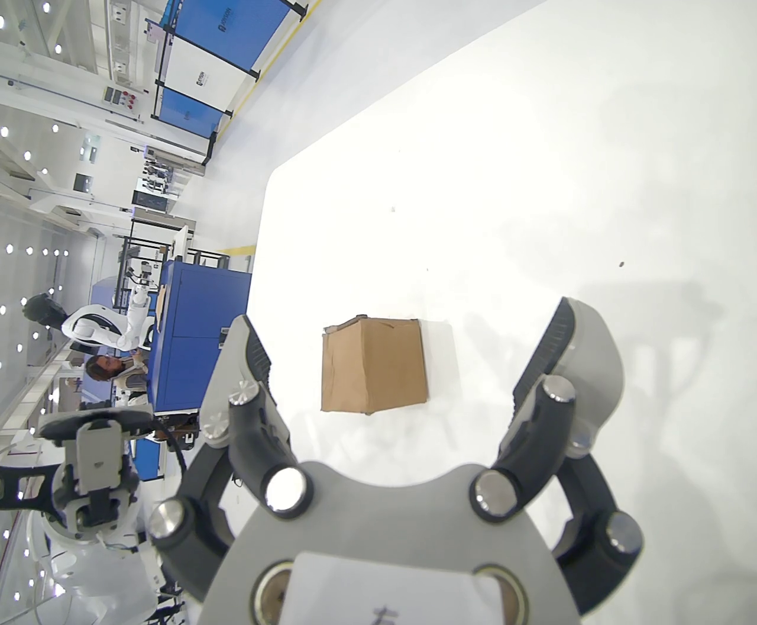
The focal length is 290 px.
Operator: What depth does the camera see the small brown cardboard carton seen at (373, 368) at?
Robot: 0.262 m.
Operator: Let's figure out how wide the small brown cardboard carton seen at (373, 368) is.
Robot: I'd put it at 0.107 m.
